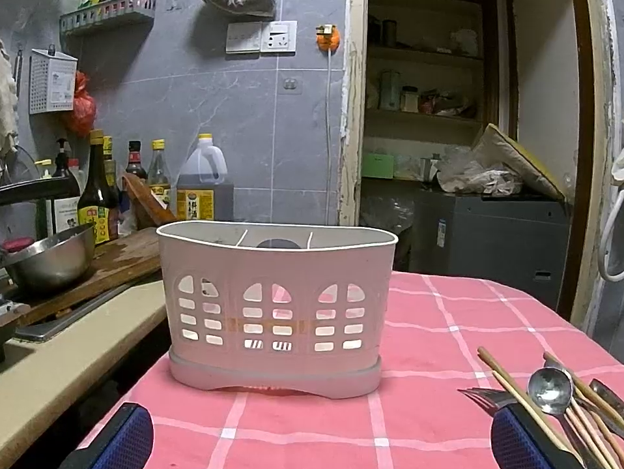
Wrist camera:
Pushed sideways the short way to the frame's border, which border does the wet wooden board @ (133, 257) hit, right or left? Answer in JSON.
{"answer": "left"}
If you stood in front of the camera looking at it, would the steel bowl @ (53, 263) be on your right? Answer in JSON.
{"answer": "yes"}
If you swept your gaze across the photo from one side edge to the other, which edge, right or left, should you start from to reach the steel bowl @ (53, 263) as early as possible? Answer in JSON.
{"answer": "left"}
